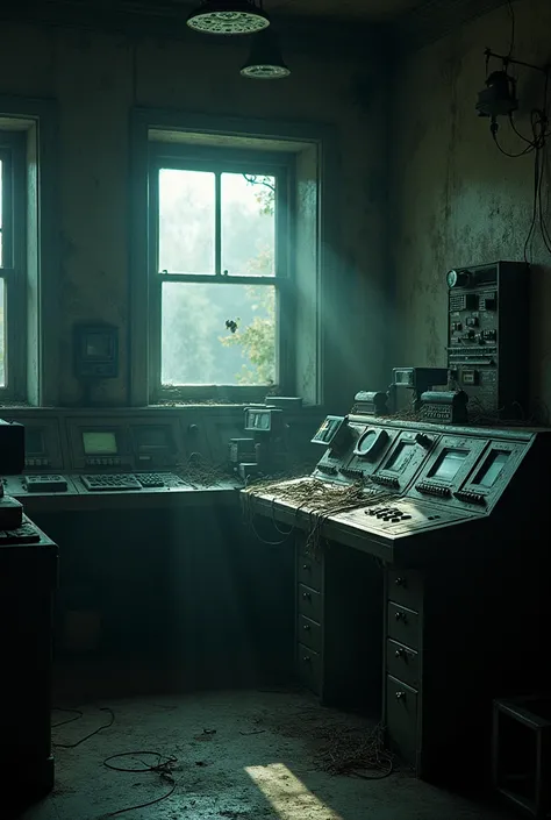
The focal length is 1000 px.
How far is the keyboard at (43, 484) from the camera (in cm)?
521.5
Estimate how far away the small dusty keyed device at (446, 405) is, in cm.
480.1
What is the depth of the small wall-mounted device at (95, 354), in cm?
591.4
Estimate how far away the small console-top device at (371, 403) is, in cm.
557.0
